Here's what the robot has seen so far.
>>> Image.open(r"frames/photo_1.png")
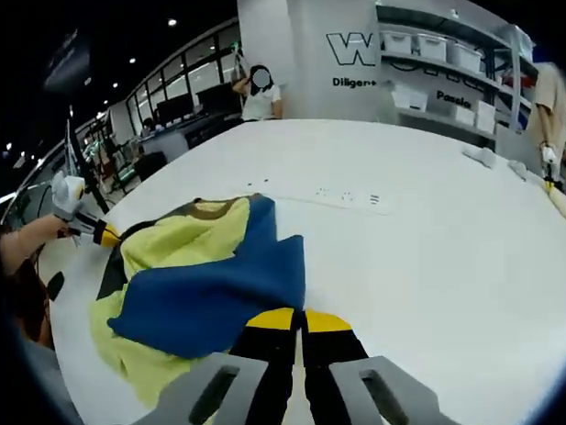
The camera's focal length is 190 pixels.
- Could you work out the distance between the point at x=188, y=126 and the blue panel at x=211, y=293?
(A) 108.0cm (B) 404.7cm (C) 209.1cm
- C
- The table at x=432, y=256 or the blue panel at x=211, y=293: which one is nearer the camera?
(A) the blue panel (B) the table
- A
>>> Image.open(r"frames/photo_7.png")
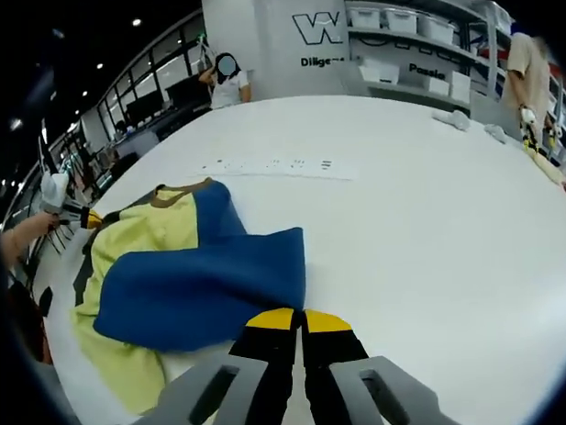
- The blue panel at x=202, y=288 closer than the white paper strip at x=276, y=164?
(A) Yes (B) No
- A
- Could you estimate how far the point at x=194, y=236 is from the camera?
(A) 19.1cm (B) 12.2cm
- A
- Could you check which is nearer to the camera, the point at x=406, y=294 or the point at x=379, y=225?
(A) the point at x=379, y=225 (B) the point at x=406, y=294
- B
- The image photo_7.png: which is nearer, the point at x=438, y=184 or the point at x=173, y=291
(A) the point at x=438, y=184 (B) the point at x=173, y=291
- B
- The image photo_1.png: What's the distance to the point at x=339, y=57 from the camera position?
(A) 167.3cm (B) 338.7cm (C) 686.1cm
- A
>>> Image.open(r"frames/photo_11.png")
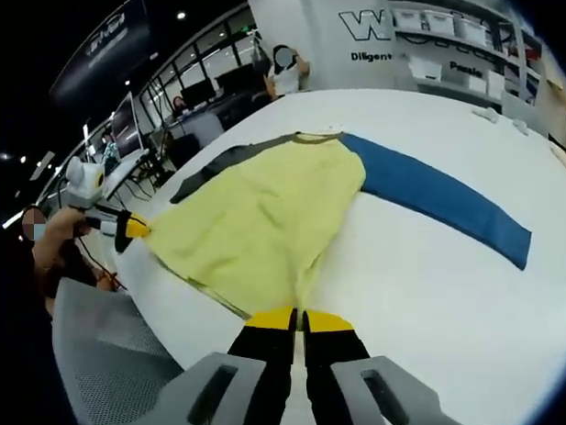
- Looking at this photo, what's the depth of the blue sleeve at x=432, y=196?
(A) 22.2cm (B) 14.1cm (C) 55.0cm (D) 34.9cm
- A
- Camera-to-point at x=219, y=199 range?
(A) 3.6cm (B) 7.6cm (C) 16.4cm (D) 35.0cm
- D
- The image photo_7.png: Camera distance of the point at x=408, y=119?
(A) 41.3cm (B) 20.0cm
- A
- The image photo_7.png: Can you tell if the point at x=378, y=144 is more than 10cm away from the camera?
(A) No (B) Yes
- B
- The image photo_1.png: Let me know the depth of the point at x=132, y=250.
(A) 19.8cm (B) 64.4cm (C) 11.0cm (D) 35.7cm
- A
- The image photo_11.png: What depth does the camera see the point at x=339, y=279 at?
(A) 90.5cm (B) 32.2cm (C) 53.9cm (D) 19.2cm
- D
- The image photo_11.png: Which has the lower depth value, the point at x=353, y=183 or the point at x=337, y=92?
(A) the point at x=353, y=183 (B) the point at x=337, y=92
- A
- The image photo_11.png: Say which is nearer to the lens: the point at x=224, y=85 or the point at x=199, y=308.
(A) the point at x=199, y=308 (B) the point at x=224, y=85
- A
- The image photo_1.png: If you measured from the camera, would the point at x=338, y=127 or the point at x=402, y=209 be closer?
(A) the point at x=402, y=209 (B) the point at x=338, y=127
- A
